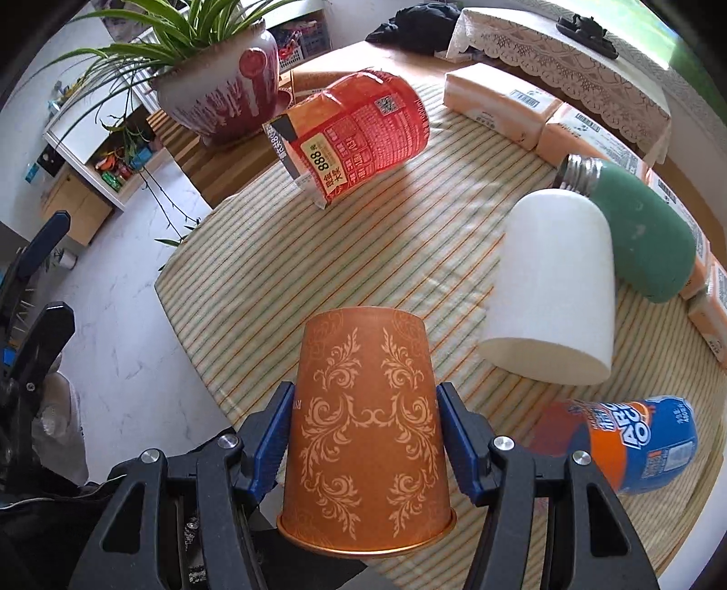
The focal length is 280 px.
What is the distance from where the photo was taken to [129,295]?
1.13 m

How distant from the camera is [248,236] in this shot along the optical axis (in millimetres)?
209

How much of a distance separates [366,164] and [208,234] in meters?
0.15

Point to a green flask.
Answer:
[640,231]

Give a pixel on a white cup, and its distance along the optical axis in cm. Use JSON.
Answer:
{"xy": [551, 290], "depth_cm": 9.8}

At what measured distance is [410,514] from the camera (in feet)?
0.23

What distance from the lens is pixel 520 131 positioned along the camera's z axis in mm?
189

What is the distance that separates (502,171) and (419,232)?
105mm

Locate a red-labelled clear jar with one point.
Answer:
(359, 136)

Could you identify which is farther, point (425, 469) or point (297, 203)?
point (297, 203)

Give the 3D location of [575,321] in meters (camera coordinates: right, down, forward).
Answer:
(0.085, 0.003, 0.089)

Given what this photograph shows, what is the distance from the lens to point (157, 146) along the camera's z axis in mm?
1335

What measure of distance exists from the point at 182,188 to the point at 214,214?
156.5 centimetres

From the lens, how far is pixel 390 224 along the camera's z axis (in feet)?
0.64

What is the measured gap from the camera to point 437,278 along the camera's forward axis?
0.585ft

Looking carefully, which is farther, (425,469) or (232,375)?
(232,375)

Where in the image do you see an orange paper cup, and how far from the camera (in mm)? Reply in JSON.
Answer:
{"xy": [365, 430], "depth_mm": 81}

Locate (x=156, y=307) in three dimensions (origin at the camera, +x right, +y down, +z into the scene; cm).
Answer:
(-100.2, -3.2, 106.8)

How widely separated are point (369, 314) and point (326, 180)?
102 millimetres

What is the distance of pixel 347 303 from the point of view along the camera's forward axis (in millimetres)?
181

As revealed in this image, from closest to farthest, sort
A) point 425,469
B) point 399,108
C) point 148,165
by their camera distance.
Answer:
1. point 425,469
2. point 399,108
3. point 148,165
